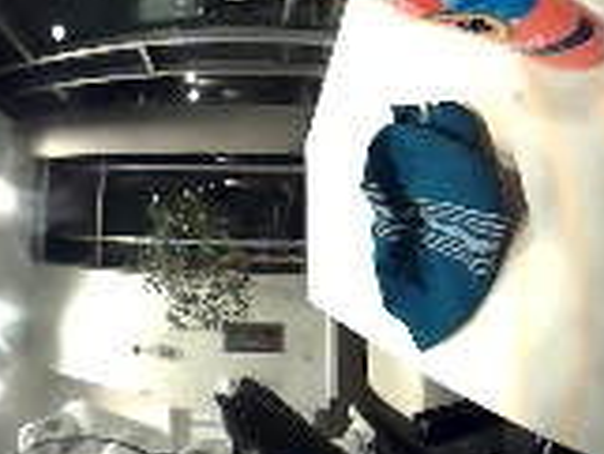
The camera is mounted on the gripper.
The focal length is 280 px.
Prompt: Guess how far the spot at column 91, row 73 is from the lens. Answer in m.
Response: Roughly 2.21 m from the viewpoint.

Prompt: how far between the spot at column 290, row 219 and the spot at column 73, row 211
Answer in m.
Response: It comes to 3.23 m.

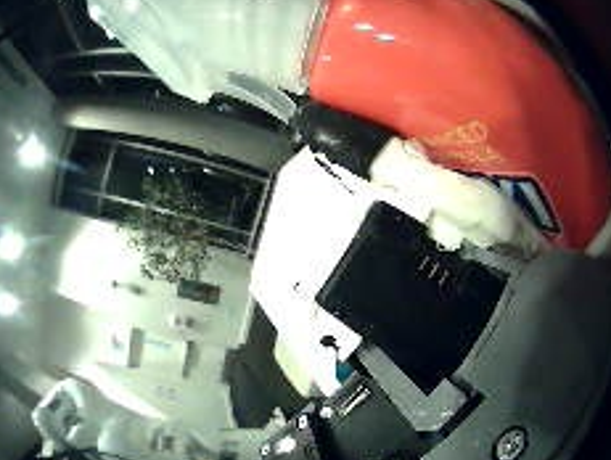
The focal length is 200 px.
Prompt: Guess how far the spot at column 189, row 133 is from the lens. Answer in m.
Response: Roughly 2.23 m from the viewpoint.

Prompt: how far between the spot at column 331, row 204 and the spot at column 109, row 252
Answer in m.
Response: It comes to 3.59 m.

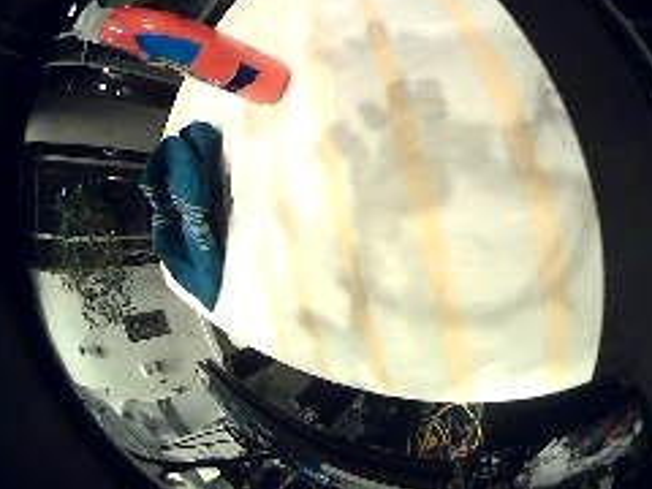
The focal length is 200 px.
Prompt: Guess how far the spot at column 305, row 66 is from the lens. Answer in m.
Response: Roughly 0.16 m from the viewpoint.

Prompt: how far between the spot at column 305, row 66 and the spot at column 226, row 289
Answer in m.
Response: It comes to 0.33 m.

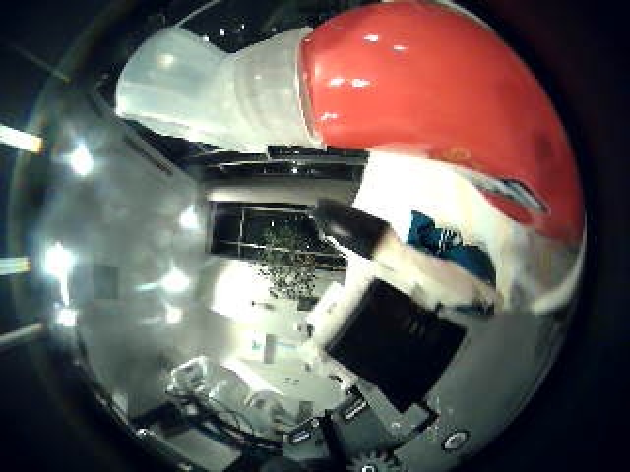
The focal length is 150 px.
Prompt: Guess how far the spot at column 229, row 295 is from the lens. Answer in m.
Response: Roughly 3.33 m from the viewpoint.

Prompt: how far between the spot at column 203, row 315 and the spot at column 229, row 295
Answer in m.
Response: It comes to 1.15 m.

